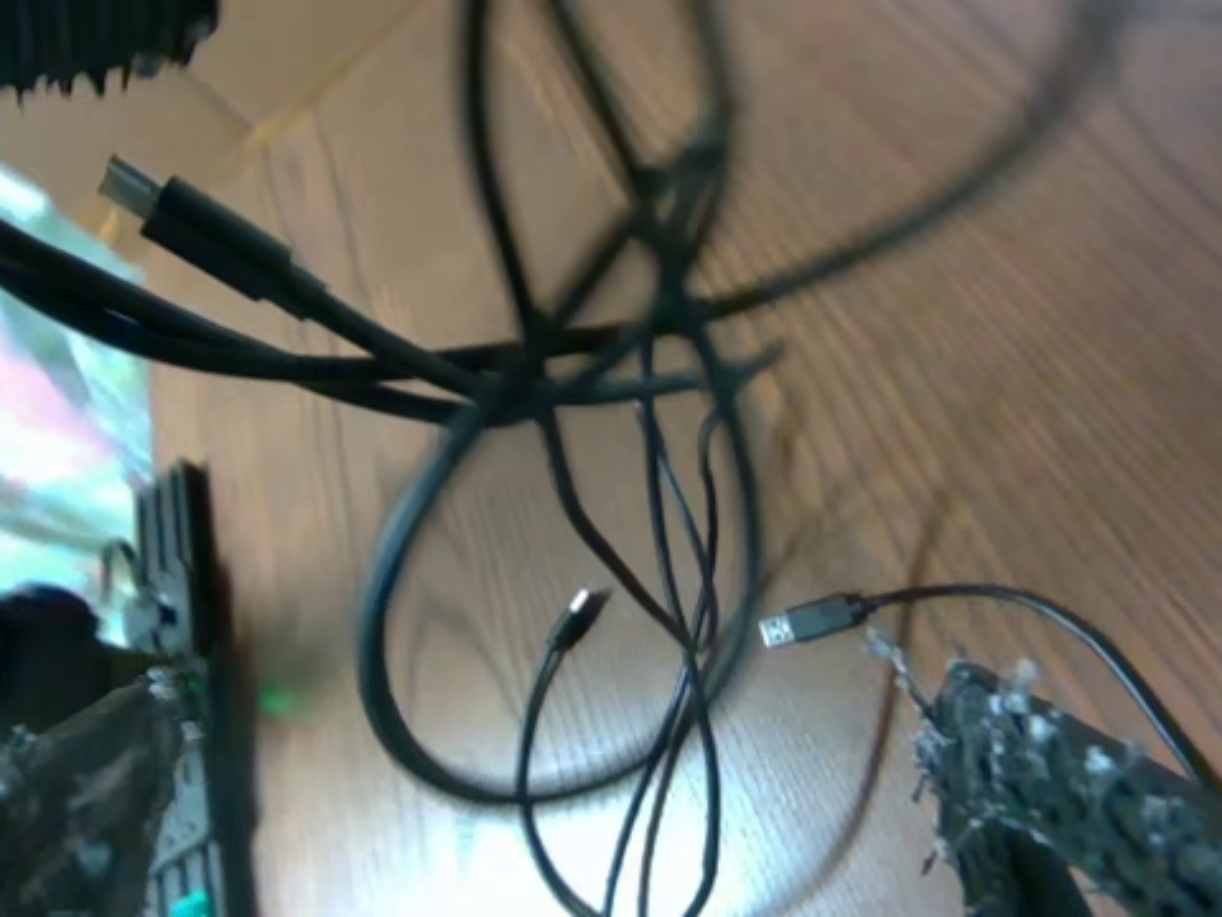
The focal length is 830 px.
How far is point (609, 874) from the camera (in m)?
0.374
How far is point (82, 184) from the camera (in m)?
0.855
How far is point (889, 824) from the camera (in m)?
0.323
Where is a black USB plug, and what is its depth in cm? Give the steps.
Location: (843, 610)
Edges: (762, 637), (871, 601)
Apparent size = sqrt((871 - 762)^2 + (637 - 601)^2) = 115 px
Actual size: about 5.0 cm
Distance = focal length * actual size / apparent size = 830 * 5.0 / 115 = 36.1 cm
